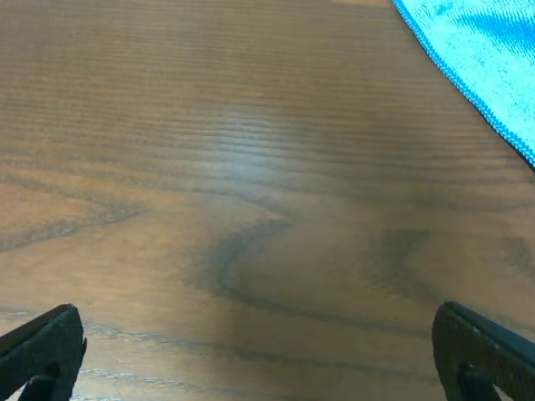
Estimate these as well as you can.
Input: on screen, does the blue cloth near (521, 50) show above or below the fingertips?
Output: above
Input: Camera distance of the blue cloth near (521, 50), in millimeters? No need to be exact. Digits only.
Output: 251
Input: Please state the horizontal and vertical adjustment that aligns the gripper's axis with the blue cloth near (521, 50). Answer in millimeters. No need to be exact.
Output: right 188 and up 62
